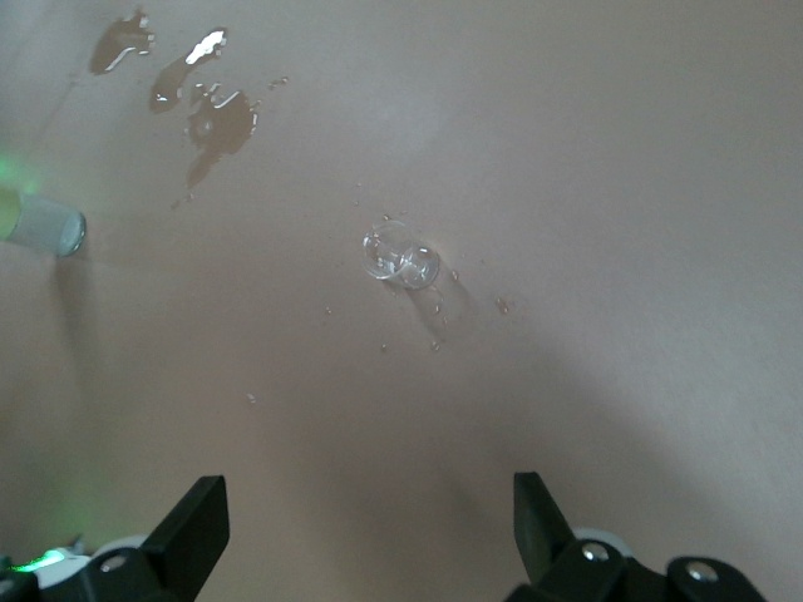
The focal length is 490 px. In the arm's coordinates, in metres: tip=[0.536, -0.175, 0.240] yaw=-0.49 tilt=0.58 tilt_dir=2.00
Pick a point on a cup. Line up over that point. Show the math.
Cup: pixel (399, 258)
Going straight down, the gripper lands at: (535, 439)
Error right in the image: about -0.117 m
Error up in the image: about 0.166 m
Image right, in the arm's axes = (cos(yaw), sin(yaw)) = (cos(-0.49), sin(-0.49)) = (0.882, -0.471)
Image up, in the arm's axes = (-sin(yaw), cos(yaw)) = (0.471, 0.882)
Move = error right * image right + error up * image up = -0.117 * (0.882, -0.471) + 0.166 * (0.471, 0.882) = (-0.025, 0.202) m
Target = tip + move = (0.536, -0.175) + (-0.025, 0.202) = (0.511, 0.027) m
Length of the move = sqrt((-0.025)^2 + 0.202^2) = 0.204 m
Lined up before moving (within 0.02 m)? 0.204 >= 0.02, so no
